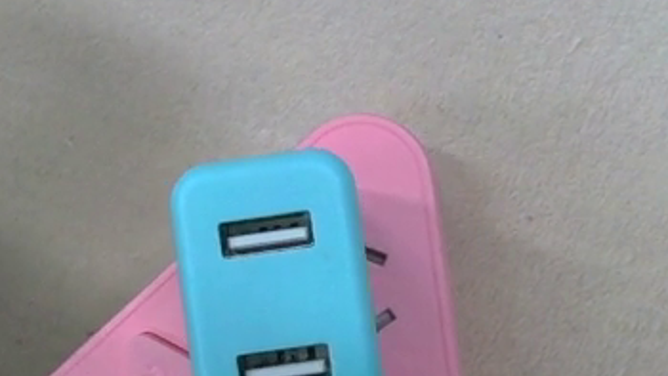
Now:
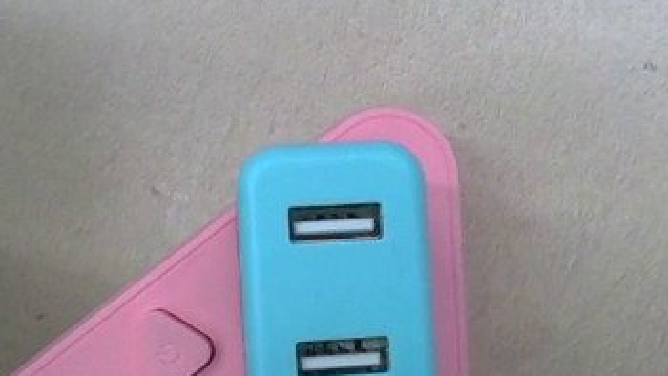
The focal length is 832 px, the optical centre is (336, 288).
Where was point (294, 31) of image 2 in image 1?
[375, 96]
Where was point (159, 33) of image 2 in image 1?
[242, 78]
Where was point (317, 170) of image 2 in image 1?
moved
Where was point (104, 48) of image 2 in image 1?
[188, 85]
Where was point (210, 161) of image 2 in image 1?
hidden
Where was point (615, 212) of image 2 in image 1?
out of view
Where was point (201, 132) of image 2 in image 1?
hidden
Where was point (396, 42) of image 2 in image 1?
[474, 123]
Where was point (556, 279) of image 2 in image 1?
out of view
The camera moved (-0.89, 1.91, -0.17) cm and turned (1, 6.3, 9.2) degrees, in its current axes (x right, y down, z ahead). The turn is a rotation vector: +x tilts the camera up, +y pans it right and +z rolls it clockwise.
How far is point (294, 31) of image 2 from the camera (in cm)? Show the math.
Same point in image 1: (375, 96)
Lens distortion: small
With the camera's turn undone = (375, 96) rotated by (-1, -6.3, -9.2) degrees = (254, 114)
Parallax in y = 114 − 31 = 83 px
Pixels from centre = 114 − 288 = -174 px
Depth = (focal length × move down − pixels from centre × move ahead) ÷ parallax = (832 × 1.91 − (-174) × (-0.17)) ÷ 83 = (1589.12 − 29.58) ÷ 83 = 1559.54 ÷ 83 = 18.8 cm
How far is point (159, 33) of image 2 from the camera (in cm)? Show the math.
Same point in image 1: (242, 78)
Lens distortion: small
With the camera's turn undone = (242, 78) rotated by (-1, -6.3, -9.2) degrees = (117, 115)
Parallax in y = 115 − 33 = 82 px
Pixels from centre = 115 − 288 = -173 px
Depth = (focal length × move down − pixels from centre × move ahead) ÷ parallax = (832 × 1.91 − (-173) × (-0.17)) ÷ 82 = (1589.12 − 29.41) ÷ 82 = 1559.71 ÷ 82 = 19.0 cm
